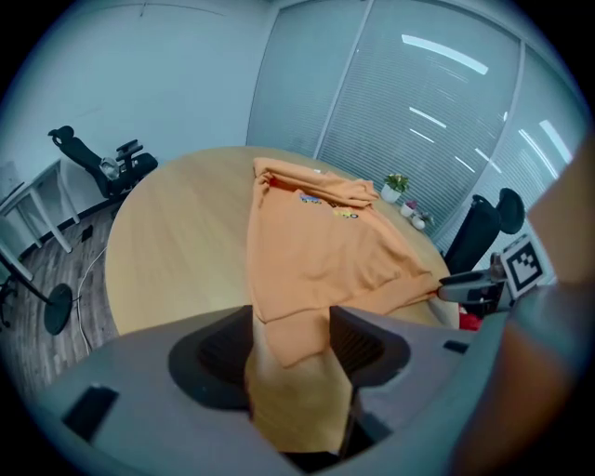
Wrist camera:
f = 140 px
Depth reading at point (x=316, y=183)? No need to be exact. 33 cm
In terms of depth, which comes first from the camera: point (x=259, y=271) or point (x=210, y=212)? point (x=259, y=271)
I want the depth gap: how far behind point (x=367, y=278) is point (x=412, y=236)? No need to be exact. 21 cm
